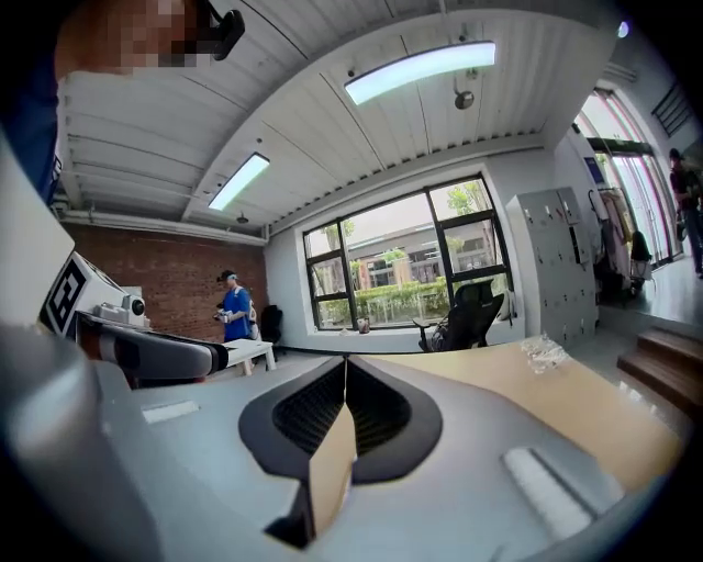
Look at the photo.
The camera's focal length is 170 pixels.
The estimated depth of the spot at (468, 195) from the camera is 1.983 m.
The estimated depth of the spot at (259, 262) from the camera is 3.408 m.
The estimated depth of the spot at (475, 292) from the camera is 0.937 m.
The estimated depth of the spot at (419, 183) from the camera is 2.145 m.
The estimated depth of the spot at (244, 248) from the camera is 3.110 m.
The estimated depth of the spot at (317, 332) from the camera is 3.059 m.
